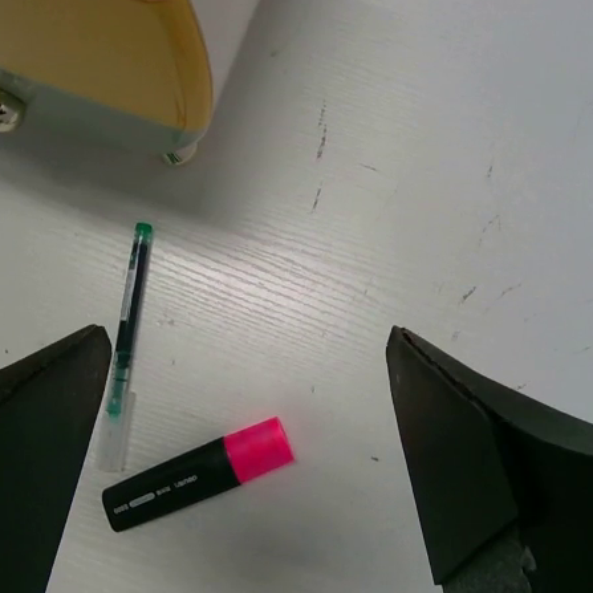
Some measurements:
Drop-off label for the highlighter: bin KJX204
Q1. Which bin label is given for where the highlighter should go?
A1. The highlighter should go in bin KJX204.

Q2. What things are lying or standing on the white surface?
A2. Pen, highlighter, yellow-topped object

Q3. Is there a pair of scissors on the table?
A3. No, there are no scissors in view.

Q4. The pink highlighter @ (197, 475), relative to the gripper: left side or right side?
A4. left

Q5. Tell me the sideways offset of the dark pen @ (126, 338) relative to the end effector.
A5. left: 7.6 centimetres

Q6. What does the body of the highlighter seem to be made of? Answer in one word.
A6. Plastic

